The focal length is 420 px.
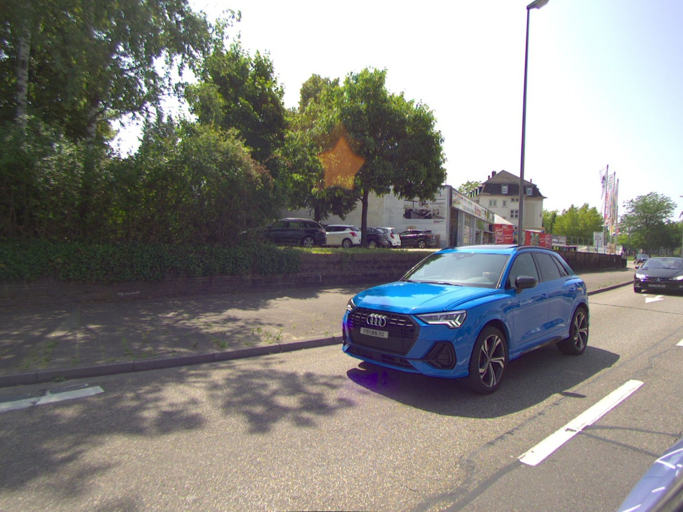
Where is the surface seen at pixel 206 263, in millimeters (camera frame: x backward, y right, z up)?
(-11451, -3676, -200)

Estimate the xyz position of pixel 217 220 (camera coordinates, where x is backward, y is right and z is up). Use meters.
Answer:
(-11.93, -3.54, 0.98)

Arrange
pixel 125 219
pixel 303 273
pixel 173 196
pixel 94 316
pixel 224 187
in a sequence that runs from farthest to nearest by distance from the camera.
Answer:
pixel 303 273 → pixel 224 187 → pixel 173 196 → pixel 125 219 → pixel 94 316

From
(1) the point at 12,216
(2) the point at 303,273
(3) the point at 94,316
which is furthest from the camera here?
(2) the point at 303,273

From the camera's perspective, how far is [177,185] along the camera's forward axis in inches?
424

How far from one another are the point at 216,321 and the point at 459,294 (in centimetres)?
492

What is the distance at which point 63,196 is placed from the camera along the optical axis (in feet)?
31.9

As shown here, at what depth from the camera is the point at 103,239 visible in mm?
10410

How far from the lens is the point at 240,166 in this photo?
1148 centimetres

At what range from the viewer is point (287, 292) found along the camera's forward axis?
12.4 m

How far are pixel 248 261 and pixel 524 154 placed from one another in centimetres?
1053

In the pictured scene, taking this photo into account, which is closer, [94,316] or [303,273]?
[94,316]

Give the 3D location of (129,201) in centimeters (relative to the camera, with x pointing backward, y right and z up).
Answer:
(-1018, -518, 129)

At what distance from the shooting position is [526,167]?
15556 mm

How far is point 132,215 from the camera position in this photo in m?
10.1

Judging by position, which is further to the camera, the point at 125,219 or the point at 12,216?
the point at 125,219

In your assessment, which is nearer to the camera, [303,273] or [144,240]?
[144,240]

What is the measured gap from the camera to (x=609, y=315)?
10.1m

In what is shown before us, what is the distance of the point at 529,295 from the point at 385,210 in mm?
36182

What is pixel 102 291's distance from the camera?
989 centimetres

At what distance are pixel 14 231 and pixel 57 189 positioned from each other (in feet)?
4.01

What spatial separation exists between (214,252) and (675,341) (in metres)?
10.2

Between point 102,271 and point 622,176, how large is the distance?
43.5 m
